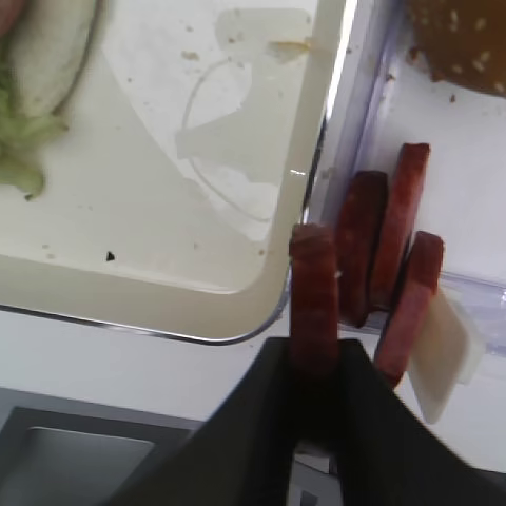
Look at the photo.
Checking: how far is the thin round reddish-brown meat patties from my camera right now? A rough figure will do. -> Its depth is about 10 cm.
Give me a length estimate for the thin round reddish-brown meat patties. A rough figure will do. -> Looks like 3 cm.
